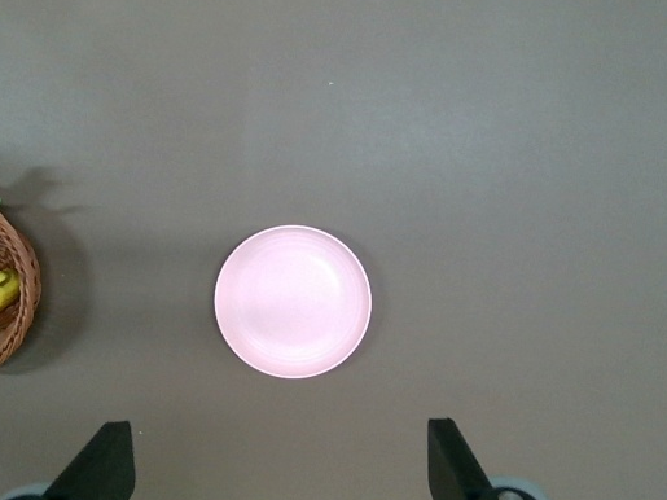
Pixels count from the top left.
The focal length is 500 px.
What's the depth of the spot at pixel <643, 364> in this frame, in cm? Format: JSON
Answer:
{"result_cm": 67.5}
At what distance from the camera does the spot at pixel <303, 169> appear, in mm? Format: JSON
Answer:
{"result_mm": 630}
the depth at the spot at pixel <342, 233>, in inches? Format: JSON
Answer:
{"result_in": 25.3}
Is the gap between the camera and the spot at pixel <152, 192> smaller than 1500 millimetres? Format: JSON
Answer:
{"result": true}
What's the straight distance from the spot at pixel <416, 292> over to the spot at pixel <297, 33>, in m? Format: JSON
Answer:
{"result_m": 0.357}
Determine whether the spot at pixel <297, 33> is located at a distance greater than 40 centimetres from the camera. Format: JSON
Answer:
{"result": true}
